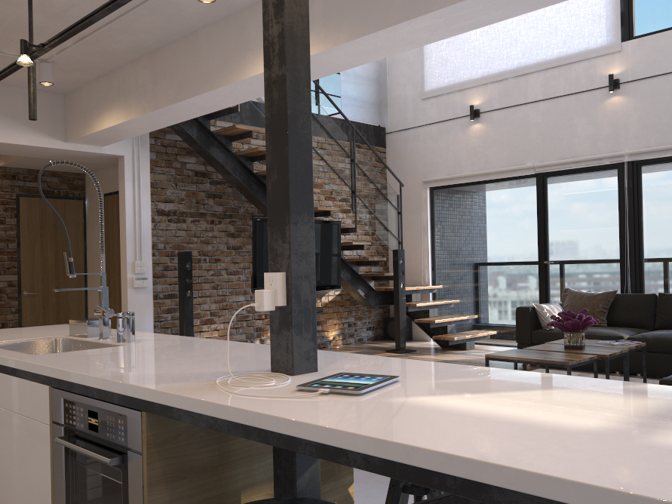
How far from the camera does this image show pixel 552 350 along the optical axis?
4.96 m

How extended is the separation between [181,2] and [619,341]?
13.5 ft

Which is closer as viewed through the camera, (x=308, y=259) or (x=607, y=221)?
(x=308, y=259)

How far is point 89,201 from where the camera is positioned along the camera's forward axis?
26.3 ft

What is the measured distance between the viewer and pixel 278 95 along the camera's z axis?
1.93 m

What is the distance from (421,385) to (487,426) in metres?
0.45

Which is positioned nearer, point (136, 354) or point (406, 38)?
point (136, 354)

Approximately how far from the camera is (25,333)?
345 cm

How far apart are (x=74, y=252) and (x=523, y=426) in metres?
7.57

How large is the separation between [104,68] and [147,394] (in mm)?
4342

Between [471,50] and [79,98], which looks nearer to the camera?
[79,98]

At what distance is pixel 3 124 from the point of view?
5795mm

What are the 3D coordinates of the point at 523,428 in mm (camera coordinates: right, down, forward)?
(345, 325, 1223)

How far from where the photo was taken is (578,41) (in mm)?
7398

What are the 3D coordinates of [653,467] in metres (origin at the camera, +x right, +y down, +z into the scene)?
(0.47, 0.32, 0.98)

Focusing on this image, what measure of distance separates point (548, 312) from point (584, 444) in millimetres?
5619

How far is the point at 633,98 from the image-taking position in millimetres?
6990

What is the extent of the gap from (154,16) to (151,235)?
2.84 metres

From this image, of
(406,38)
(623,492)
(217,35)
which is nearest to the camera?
(623,492)

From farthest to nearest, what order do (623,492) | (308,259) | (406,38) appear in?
(406,38) > (308,259) > (623,492)

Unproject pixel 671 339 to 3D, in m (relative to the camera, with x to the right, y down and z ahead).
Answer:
(2.80, 0.73, 5.58)

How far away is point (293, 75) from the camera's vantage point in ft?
6.34

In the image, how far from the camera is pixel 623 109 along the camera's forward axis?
23.2 ft
